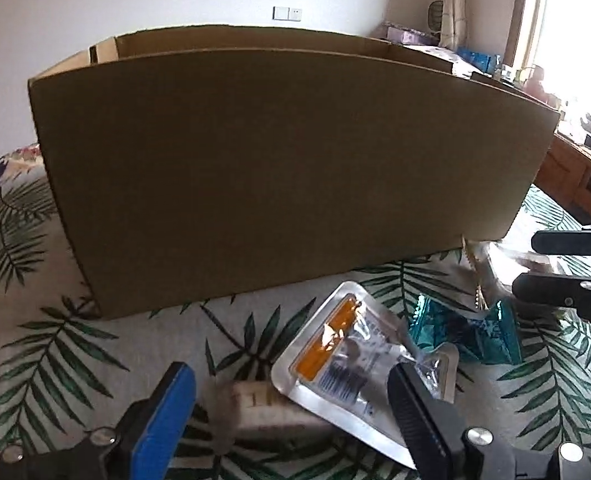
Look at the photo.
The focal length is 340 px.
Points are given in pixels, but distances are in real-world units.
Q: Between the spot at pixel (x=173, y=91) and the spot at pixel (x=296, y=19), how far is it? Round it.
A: 206 cm
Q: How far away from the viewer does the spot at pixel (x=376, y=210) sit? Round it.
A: 17 cm
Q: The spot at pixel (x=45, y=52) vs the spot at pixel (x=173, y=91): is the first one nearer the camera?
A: no
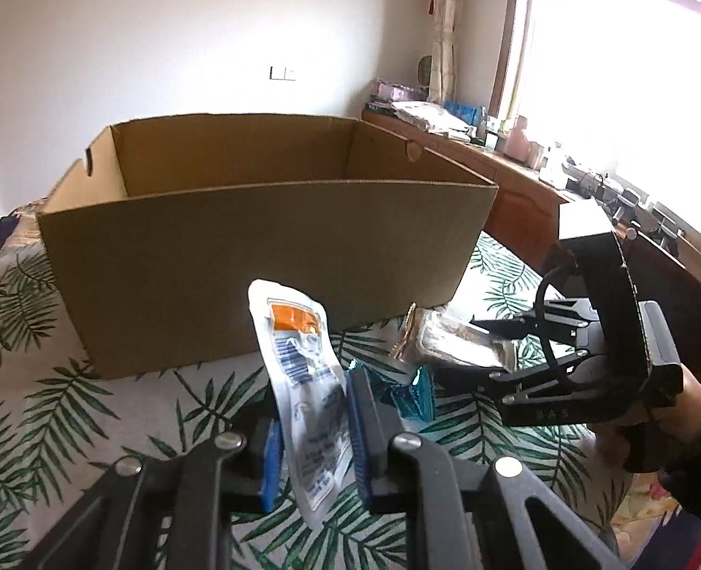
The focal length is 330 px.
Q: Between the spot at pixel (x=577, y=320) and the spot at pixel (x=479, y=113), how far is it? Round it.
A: 188 cm
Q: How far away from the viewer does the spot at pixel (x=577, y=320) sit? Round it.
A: 20 cm
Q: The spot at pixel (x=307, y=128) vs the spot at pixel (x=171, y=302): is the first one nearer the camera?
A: no
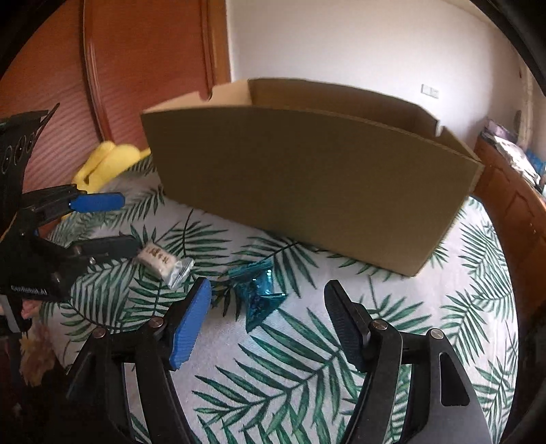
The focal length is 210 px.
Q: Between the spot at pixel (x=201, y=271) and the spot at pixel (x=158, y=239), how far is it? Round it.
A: 7 cm
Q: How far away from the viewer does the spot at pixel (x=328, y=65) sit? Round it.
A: 139 cm
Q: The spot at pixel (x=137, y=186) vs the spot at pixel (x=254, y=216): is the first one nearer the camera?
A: no
